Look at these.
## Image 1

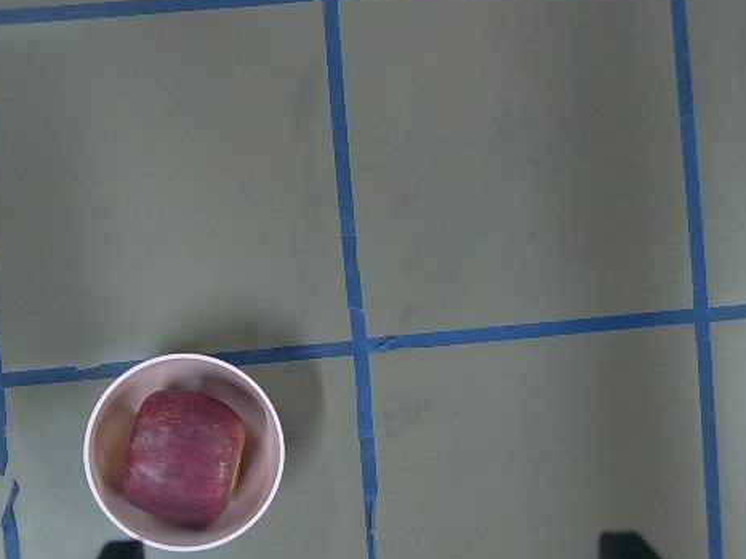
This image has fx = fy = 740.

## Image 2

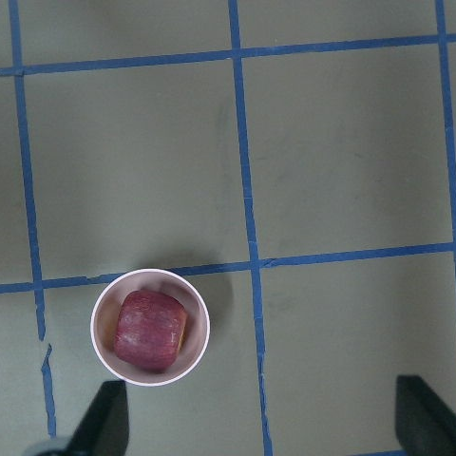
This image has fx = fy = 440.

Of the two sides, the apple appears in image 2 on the left.
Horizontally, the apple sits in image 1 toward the left.
